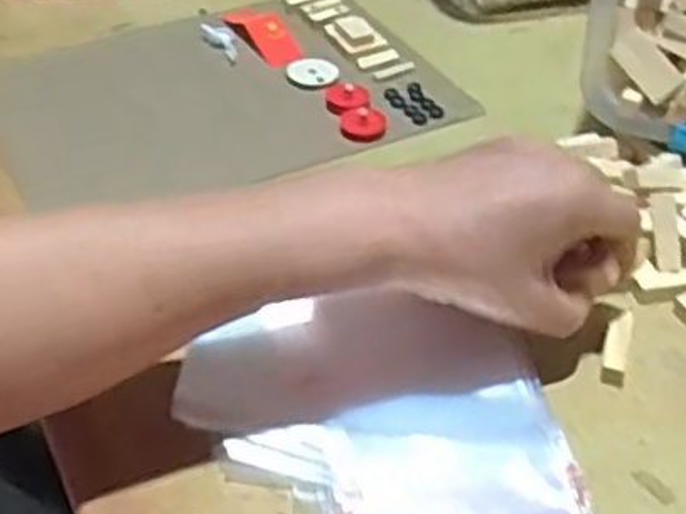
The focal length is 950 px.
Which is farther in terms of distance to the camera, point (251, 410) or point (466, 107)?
point (466, 107)

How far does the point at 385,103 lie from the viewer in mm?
602

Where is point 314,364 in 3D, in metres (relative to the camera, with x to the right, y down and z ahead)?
(-0.013, 0.048, 0.427)

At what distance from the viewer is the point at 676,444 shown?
405mm

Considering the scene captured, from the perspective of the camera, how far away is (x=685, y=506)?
1.255 feet

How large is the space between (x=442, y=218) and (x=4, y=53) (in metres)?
0.422

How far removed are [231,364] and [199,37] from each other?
327 millimetres

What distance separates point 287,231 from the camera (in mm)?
355

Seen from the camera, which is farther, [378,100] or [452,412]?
[378,100]

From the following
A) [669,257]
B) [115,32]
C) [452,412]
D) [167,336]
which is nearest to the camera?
[167,336]

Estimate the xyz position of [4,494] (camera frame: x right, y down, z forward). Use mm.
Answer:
(-393, 275, 1107)

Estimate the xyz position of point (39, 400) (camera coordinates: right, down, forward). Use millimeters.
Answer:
(-111, 53, 350)

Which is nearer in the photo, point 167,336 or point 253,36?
point 167,336

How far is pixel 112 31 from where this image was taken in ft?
2.266

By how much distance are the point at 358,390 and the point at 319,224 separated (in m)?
0.095

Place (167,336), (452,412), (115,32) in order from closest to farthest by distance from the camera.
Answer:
(167,336), (452,412), (115,32)

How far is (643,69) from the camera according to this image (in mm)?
536

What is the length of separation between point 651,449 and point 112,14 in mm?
507

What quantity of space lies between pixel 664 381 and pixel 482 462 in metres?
0.106

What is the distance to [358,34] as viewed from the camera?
2.135 feet

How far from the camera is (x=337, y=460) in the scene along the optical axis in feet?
1.283

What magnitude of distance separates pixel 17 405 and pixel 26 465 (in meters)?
0.817

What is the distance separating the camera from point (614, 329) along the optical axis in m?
0.444
